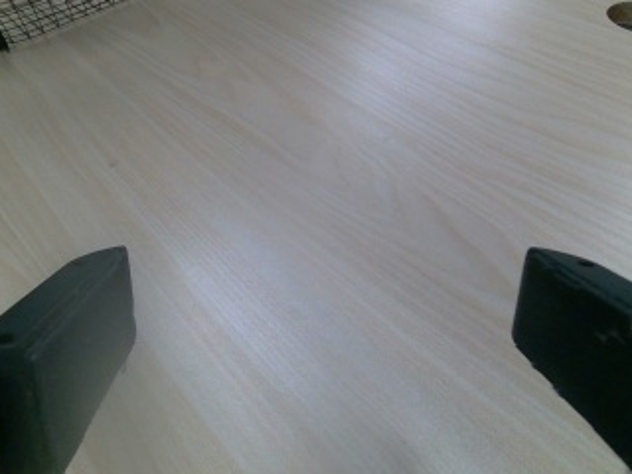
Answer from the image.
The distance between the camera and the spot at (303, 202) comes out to 223mm.
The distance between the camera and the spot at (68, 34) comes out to 330mm.
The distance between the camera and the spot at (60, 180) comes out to 232mm.
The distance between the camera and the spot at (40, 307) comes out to 65mm.
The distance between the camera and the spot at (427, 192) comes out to 228mm.
